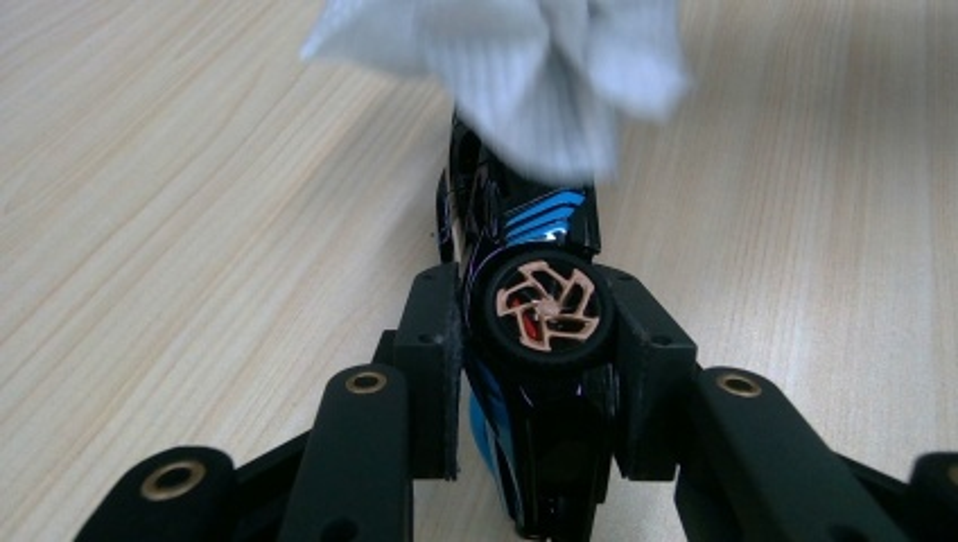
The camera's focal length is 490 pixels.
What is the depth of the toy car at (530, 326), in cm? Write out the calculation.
True span ~ 2.6 cm
Opposite edges: (465, 337), (612, 313)
Apparent span = sqrt((612 - 465)**2 + (337 - 313)**2) = 149 px
Depth = focal length * true span / apparent span = 490 * 2.6 / 149 = 8.6 cm
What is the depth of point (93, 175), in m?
0.198
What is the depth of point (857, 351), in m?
0.138
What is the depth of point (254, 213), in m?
0.181
